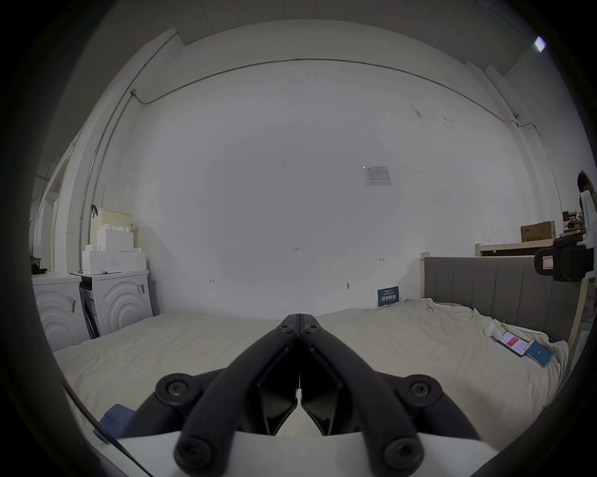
**Say whether pixel x=287, y=151 is located less than 3 m from the camera that shot this. (yes/no)**
yes

**Say whether pixel x=151, y=266 is located less than 0.7 m from the camera that shot this. (yes/no)**
no

**Say whether pixel x=213, y=194 is located less than 2.7 m from the camera that shot this. (yes/no)**
yes

**Say whether pixel x=356, y=265 is located less than 2 m from the camera that shot this. (yes/no)**
yes

